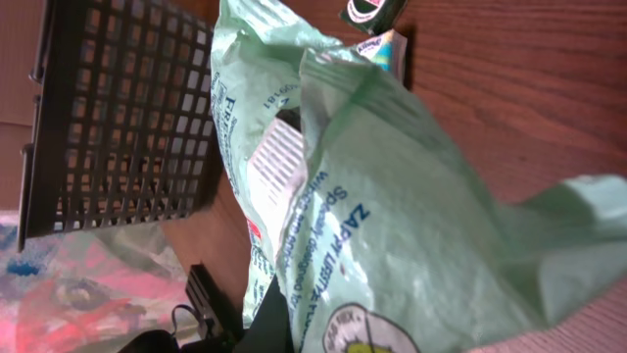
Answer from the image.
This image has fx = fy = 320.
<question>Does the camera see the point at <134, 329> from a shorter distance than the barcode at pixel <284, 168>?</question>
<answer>No.</answer>
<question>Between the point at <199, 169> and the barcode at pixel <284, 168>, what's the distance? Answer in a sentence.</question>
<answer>The vector from the point at <199, 169> to the barcode at pixel <284, 168> has a length of 52.8 centimeters.</answer>
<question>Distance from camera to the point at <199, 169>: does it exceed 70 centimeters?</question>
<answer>No.</answer>
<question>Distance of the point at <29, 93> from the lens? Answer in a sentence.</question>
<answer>The camera sees the point at <29, 93> at a depth of 66.2 centimeters.</answer>
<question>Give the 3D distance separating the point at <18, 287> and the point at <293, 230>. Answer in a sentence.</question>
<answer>The point at <293, 230> lies at a distance from the point at <18, 287> of about 107.7 centimeters.</answer>
